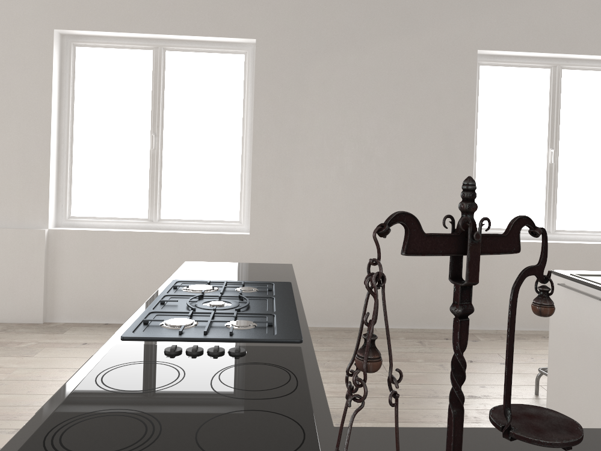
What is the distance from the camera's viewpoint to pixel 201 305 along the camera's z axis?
76.1 inches

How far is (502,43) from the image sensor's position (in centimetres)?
482

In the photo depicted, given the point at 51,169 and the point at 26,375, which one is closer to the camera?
the point at 26,375

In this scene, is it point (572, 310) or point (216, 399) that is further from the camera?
point (572, 310)

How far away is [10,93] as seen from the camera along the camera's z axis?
4.61 m

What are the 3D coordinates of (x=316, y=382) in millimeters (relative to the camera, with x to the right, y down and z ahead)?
(38, 362, 1265)

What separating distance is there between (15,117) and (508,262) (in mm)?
4662

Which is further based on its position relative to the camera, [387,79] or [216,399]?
[387,79]

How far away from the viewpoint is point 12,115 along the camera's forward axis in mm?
4633

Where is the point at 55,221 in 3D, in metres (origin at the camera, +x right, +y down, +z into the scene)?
(-2.24, -0.04, 4.88)

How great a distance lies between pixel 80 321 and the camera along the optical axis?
15.9ft

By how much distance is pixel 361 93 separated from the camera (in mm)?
4791

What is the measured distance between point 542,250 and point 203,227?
4.29m

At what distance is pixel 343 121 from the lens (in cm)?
481

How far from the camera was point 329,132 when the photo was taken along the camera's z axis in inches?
189

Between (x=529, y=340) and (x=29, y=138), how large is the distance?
4.74 m

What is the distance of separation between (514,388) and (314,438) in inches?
121

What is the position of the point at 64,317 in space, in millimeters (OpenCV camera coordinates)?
(-2103, 816, 4827)

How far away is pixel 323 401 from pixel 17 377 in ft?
10.2

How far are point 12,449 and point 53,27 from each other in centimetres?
455

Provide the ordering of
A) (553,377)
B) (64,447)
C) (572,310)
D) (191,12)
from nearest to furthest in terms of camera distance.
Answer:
(64,447) → (572,310) → (553,377) → (191,12)

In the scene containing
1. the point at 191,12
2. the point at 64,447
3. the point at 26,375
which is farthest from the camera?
the point at 191,12

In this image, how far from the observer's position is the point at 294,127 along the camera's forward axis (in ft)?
15.7
